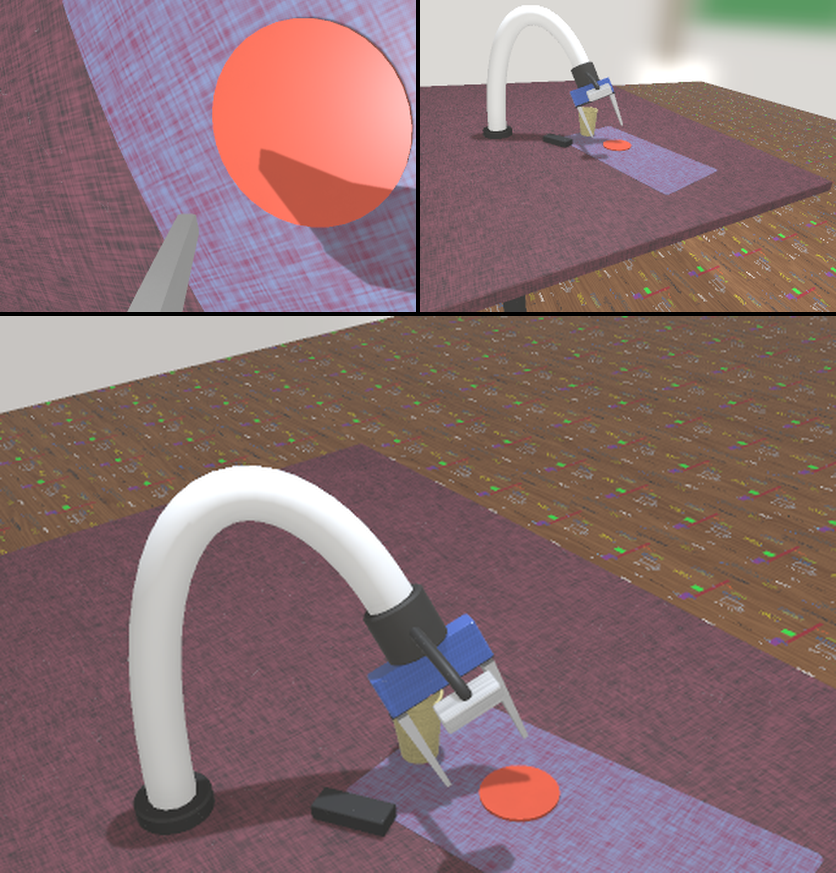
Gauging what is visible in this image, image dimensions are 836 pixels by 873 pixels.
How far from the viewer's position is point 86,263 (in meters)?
0.310

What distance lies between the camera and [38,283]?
36.8cm

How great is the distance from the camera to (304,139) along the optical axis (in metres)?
0.180

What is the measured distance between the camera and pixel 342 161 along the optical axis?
0.568 ft

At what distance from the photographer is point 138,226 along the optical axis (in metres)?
0.263

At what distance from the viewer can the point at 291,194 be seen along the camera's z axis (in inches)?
7.52

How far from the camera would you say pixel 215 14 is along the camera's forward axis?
194mm
